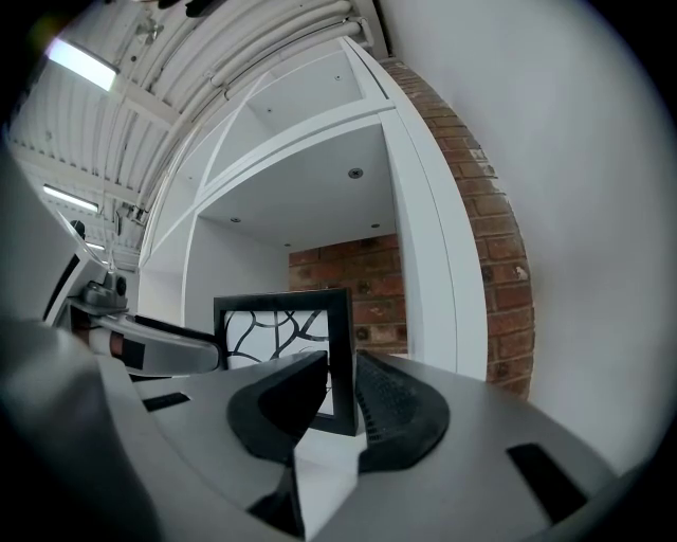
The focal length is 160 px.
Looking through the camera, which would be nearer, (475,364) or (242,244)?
(475,364)

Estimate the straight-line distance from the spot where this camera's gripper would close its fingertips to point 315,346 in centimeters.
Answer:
2.0

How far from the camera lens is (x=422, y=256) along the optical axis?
0.07 metres

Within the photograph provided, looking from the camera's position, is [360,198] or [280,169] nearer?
[280,169]

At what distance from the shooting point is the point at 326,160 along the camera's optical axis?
0.433 feet

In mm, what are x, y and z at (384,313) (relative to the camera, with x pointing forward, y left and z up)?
(365, -107, -104)

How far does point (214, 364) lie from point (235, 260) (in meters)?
0.19

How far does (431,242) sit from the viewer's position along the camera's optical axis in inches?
2.85

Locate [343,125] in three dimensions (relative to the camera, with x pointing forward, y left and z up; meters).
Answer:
(0.107, -0.003, 0.121)

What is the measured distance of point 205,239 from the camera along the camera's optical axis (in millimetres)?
194

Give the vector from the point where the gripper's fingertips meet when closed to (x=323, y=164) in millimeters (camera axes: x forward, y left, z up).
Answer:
(31, 9, 154)

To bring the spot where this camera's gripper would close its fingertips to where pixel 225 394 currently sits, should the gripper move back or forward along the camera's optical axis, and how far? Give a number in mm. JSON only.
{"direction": "back", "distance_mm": 64}

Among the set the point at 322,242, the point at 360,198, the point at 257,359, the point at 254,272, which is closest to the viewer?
the point at 257,359

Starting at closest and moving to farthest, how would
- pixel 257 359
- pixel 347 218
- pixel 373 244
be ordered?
pixel 257 359 → pixel 347 218 → pixel 373 244

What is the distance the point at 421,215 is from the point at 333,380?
5.08 inches

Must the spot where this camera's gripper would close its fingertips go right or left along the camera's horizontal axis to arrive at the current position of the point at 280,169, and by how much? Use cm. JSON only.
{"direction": "left", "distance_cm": 5.1}

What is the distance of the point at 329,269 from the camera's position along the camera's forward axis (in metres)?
0.44

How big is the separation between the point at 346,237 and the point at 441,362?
27.7 cm

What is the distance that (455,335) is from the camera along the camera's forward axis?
0.06m

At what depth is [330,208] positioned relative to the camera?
211mm

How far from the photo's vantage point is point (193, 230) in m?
0.18

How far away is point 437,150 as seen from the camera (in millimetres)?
76

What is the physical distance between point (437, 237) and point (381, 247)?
330mm

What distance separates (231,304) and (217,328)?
3.8cm

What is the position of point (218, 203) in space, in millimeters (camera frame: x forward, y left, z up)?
(170, 157, 87)

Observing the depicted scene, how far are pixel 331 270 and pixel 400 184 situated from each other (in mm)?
359

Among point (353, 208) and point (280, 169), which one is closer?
point (280, 169)
